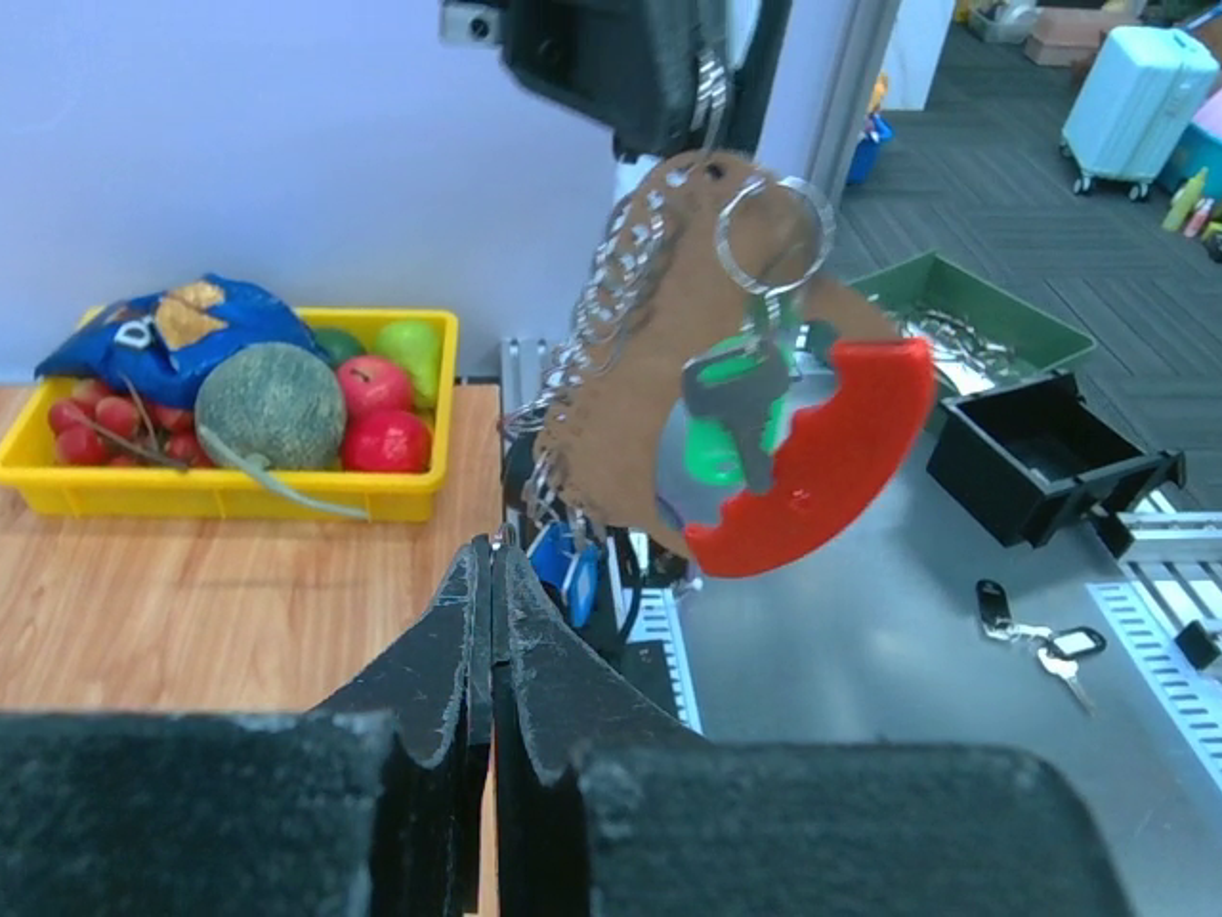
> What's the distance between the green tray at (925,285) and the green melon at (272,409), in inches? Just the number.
29.0
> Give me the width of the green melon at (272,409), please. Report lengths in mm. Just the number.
117
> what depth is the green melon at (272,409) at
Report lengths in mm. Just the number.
640
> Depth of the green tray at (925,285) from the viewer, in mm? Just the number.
928
